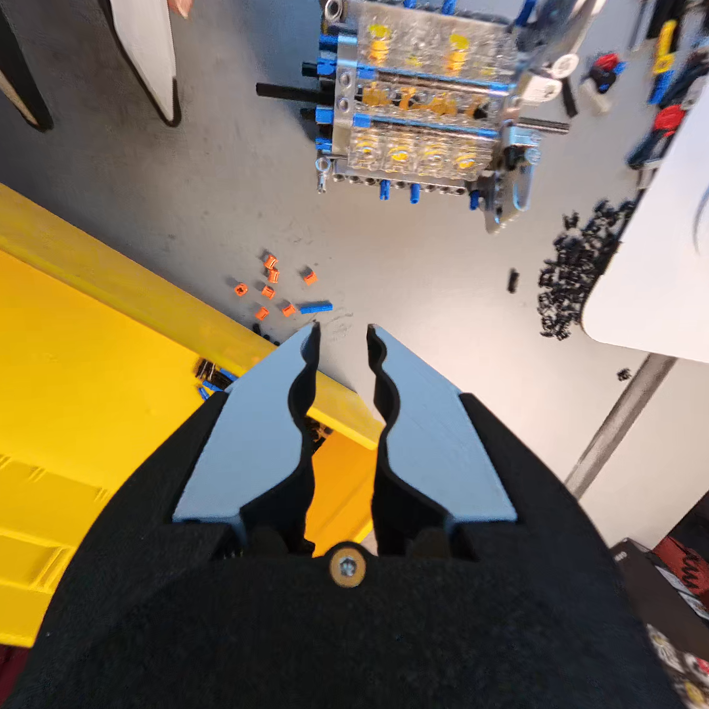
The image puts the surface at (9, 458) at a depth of 23.6 cm.
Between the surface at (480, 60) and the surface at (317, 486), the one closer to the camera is the surface at (480, 60).
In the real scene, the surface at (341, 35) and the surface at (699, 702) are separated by 56.7 cm, point to point.
